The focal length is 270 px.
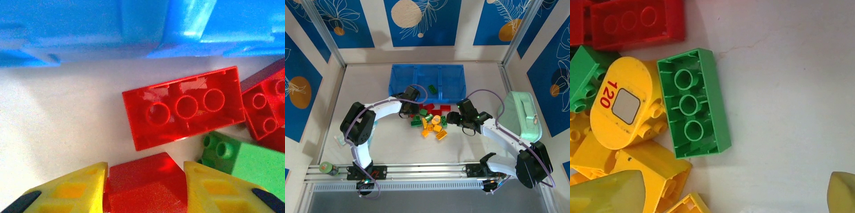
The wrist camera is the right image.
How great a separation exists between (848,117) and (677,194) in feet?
0.406

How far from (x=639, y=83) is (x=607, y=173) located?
69mm

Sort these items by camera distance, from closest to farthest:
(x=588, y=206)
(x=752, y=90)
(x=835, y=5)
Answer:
(x=588, y=206)
(x=835, y=5)
(x=752, y=90)

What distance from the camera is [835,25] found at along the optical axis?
0.484 feet

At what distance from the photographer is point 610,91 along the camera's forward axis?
0.591 ft

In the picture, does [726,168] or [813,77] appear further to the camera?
[726,168]

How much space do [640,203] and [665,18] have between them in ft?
0.371

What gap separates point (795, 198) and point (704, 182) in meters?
0.062

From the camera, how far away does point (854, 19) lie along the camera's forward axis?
143 mm

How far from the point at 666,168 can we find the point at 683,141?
2.1cm

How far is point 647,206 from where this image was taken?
0.175 meters

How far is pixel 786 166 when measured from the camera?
0.168 m

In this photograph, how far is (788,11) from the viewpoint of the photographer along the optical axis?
0.518 feet

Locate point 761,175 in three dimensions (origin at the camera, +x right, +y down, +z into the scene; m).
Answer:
(0.032, 0.044, 0.175)

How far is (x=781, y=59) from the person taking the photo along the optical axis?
0.533 ft

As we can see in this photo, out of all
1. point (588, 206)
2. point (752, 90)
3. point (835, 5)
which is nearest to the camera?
point (588, 206)

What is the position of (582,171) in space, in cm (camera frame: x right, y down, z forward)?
(-9.5, 4.8, 21.1)

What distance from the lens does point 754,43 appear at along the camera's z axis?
169 mm

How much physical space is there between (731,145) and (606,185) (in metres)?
0.107

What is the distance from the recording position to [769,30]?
164 mm

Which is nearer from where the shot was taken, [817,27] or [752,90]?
[817,27]

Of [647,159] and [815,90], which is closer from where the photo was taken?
[815,90]

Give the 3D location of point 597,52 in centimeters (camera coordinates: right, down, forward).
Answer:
(-7.9, -3.7, 19.2)
